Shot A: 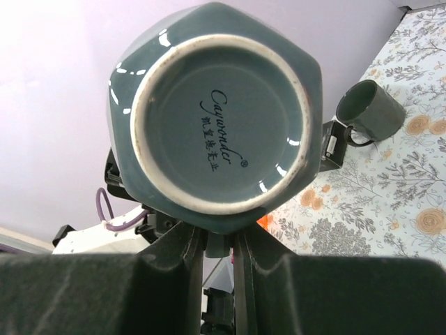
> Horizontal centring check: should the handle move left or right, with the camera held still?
Left
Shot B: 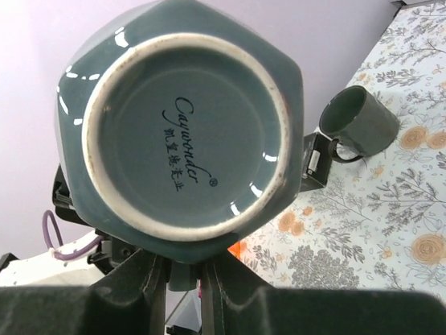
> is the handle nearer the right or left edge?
Right
